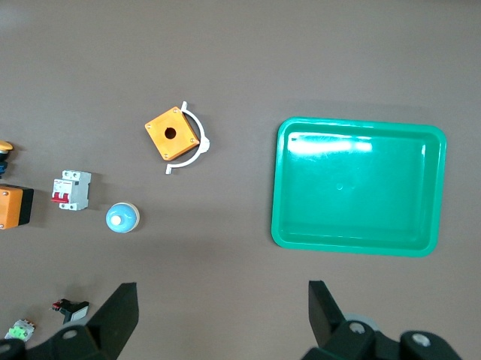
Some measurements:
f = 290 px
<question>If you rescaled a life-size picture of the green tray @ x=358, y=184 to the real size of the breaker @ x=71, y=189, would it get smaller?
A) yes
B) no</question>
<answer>A</answer>
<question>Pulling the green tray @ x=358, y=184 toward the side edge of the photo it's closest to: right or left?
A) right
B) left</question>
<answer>A</answer>
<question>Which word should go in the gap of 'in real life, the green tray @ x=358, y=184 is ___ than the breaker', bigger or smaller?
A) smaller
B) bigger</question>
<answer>B</answer>
